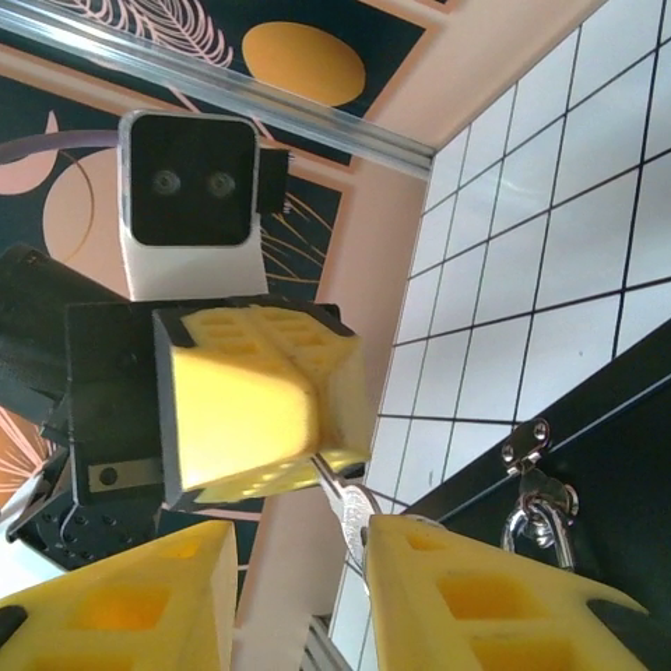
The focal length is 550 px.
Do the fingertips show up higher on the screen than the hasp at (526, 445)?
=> no
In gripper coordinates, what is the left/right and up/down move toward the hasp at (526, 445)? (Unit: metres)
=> right 0.071 metres; down 0.032 metres
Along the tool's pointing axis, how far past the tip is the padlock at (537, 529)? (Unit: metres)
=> approx. 0.048 metres
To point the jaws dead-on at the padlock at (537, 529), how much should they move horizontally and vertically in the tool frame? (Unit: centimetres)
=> right 6.9 centimetres; down 4.5 centimetres
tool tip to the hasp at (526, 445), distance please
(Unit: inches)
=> approx. 4.1 inches
